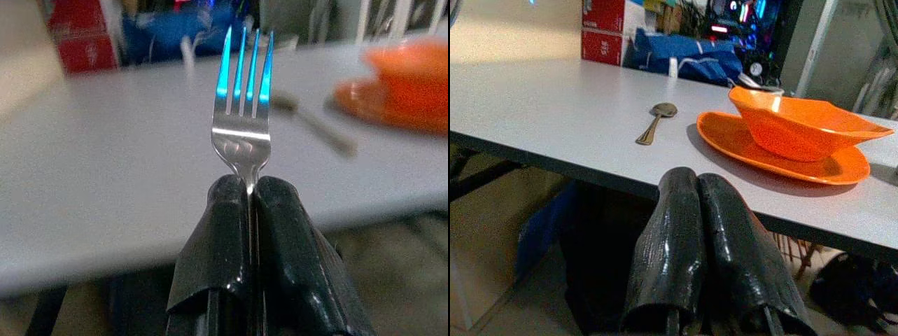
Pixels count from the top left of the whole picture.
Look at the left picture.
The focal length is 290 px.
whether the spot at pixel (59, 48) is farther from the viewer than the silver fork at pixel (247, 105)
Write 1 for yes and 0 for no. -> 1
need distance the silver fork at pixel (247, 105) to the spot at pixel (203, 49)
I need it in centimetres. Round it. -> 76 centimetres
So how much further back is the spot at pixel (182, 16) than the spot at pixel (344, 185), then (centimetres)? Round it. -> 56 centimetres
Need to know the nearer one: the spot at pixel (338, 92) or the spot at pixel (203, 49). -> the spot at pixel (338, 92)
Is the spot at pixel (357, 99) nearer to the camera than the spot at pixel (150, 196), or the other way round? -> the spot at pixel (150, 196)
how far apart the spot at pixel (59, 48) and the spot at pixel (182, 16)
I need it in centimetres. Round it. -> 36 centimetres
